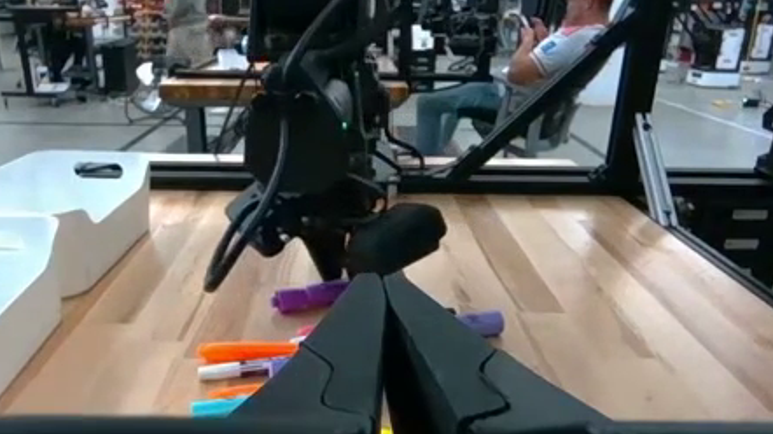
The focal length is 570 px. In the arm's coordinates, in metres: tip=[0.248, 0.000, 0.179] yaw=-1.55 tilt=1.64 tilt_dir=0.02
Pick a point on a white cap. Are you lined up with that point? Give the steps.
White cap: at (212, 371)
Spot straight below the gripper: below the picture
Error right in the picture: about -0.096 m
Error up in the picture: about 0.243 m
Picture right, in the arm's axes = (cos(yaw), sin(yaw)) = (cos(-1.55), sin(-1.55)) = (0.021, -1.000)
Picture up, in the arm's axes = (-sin(yaw), cos(yaw)) = (1.000, 0.021)
Move = error right * picture right + error up * picture up = -0.096 * (0.021, -1.000) + 0.243 * (1.000, 0.021) = (0.241, 0.101) m
New position = tip + move = (0.248, 0.000) + (0.241, 0.101) = (0.489, 0.101) m
Length of the move = sqrt(0.241^2 + 0.101^2) = 0.261 m
Lined up (within 0.02 m)? 0.261 >= 0.02, so no
